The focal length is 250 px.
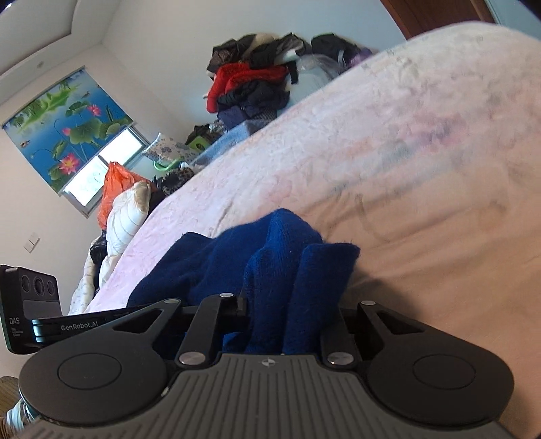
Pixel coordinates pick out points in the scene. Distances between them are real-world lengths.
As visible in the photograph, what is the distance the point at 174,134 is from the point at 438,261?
3206 millimetres

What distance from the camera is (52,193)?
1.732 metres

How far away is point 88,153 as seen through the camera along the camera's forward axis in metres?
2.044

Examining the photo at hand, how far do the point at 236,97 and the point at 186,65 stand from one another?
4.191ft

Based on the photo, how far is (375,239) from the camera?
0.150 meters

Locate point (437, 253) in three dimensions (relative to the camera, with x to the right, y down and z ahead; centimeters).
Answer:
(8.9, 1.5, 11.1)

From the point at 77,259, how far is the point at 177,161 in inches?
53.49

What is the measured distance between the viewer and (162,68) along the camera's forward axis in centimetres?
234.0

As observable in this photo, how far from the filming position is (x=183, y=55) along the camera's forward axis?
215.2cm

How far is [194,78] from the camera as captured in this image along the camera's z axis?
2345 mm

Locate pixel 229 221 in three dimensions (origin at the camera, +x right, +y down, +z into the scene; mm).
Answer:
(-55, -5, 347)

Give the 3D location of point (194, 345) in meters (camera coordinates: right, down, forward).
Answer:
(-0.020, 0.033, 0.062)

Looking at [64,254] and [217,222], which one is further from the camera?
[64,254]

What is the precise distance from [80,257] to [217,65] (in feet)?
6.780

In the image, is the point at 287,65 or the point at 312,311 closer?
the point at 312,311

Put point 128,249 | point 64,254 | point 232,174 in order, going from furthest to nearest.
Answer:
point 64,254, point 128,249, point 232,174

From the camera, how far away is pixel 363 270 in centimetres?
14.0

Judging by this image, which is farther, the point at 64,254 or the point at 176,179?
the point at 64,254

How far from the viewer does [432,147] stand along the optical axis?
16.0 centimetres

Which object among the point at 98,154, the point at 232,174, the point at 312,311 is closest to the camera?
the point at 312,311

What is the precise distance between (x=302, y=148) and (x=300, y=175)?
0.246 ft

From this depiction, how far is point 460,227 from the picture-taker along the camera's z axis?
0.108 m

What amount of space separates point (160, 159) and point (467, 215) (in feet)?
8.357
